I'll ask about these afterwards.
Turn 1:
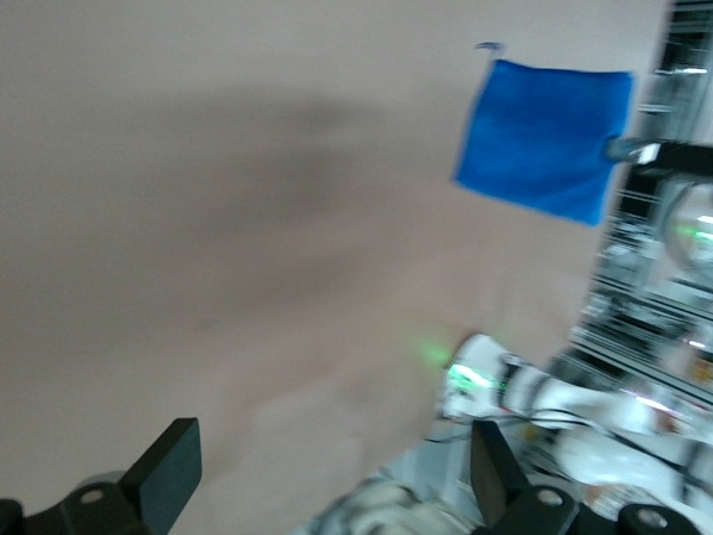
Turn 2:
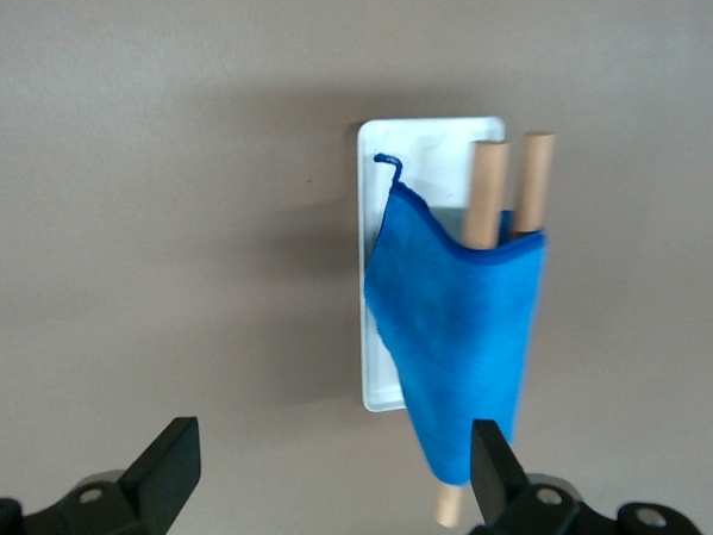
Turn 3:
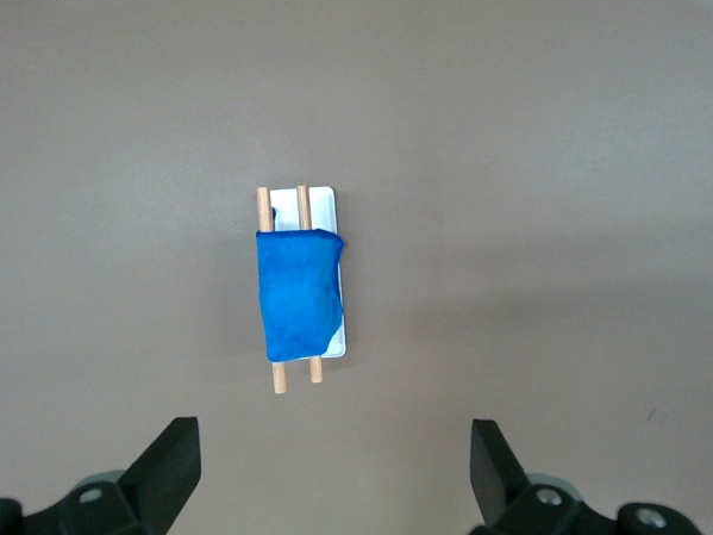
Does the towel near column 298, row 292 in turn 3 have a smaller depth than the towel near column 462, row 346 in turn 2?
no
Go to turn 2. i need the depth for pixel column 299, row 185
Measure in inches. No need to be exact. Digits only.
13
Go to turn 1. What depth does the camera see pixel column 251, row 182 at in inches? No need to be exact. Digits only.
24
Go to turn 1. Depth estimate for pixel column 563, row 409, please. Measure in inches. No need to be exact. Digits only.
38
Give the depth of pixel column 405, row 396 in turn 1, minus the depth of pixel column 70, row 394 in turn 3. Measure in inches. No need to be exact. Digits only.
13
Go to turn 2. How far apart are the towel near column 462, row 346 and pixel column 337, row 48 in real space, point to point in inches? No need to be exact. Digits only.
8
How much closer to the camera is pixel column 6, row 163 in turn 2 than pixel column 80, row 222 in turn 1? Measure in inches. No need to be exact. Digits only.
8
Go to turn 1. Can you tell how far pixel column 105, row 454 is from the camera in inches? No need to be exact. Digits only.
23
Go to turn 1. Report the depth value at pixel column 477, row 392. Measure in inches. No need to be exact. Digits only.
42
